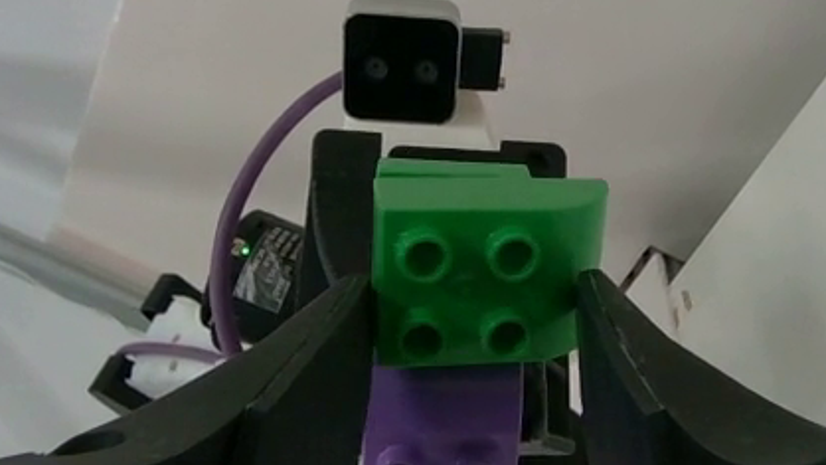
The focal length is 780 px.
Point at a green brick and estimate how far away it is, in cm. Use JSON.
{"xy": [481, 258], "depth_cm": 13.8}
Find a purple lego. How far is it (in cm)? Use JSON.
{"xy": [445, 426], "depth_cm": 15.1}
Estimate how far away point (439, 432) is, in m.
0.152
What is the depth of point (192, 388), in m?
0.091
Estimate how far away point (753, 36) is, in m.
0.670
